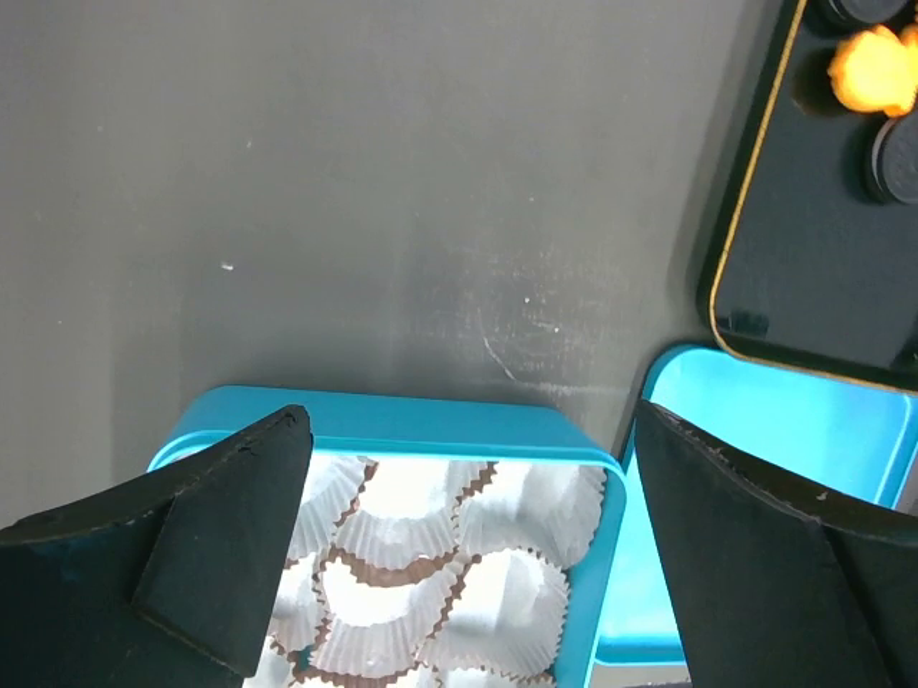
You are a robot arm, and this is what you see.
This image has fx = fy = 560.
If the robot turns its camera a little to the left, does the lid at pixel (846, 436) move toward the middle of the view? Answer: no
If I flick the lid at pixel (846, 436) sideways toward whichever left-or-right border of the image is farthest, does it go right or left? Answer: left
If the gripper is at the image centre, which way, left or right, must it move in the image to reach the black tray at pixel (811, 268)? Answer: right
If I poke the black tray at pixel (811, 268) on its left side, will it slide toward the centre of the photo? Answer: no
